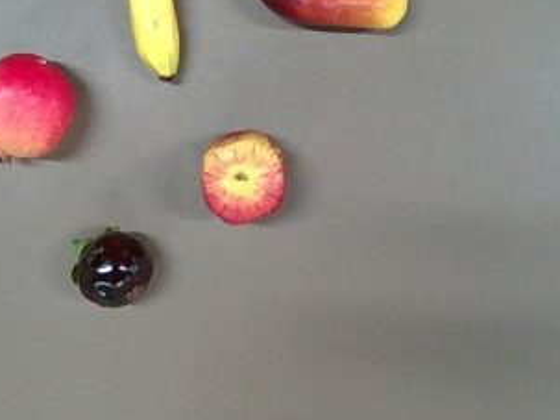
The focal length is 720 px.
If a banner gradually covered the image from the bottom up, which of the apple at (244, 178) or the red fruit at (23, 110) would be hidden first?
the apple
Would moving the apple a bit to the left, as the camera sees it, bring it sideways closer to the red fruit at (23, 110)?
yes
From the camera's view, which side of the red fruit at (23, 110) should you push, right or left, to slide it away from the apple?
right
